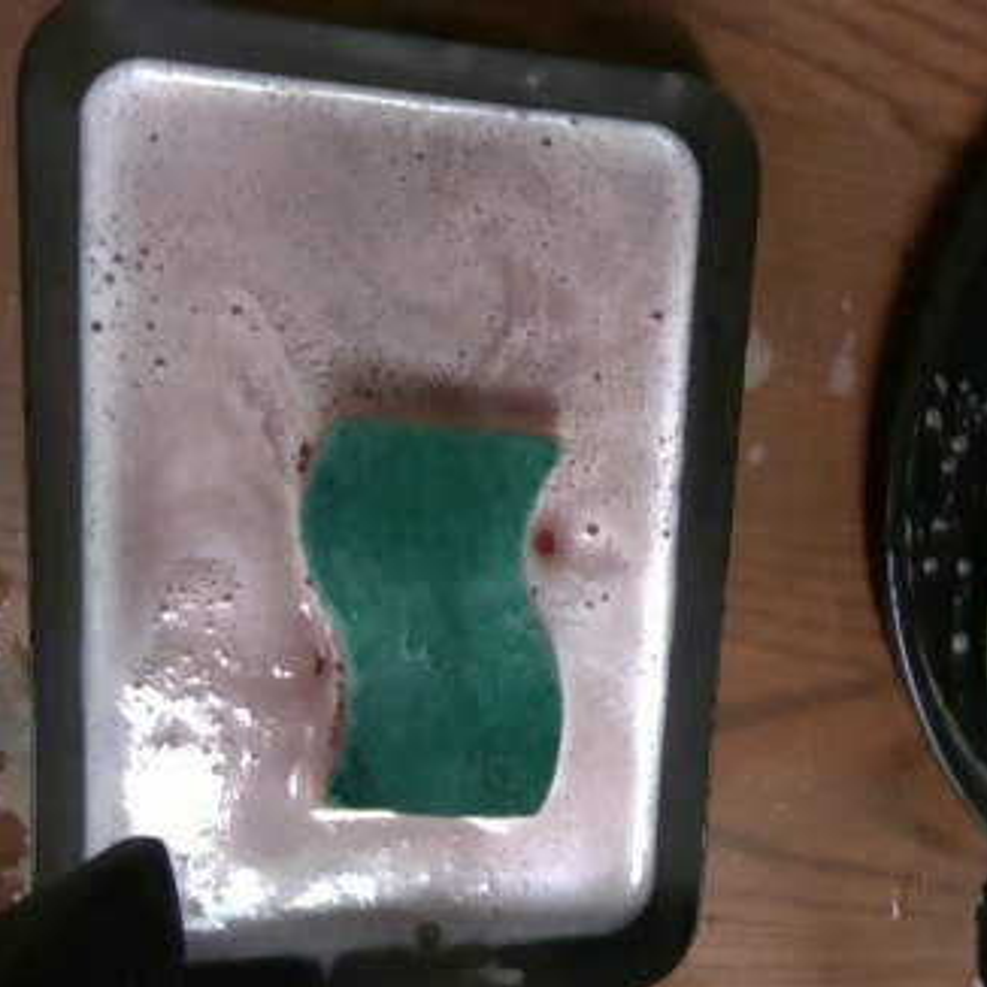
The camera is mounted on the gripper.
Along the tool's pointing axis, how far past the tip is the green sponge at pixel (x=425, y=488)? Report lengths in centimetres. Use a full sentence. To be level with the green sponge at pixel (x=425, y=488), the gripper must still advance 18.2 centimetres.
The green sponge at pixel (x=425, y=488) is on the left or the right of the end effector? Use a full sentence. To center on the green sponge at pixel (x=425, y=488), the arm must translate left.
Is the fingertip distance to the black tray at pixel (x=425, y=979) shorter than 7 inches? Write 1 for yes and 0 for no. 0
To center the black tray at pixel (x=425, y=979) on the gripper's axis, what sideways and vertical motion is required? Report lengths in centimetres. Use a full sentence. The sideways and vertical offset from the gripper's axis to the black tray at pixel (x=425, y=979) is 4.9 centimetres to the left and 17.9 centimetres down.
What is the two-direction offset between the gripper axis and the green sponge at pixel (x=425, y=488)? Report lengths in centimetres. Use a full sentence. The sideways and vertical offset from the gripper's axis to the green sponge at pixel (x=425, y=488) is 4.4 centimetres to the left and 3.4 centimetres down.
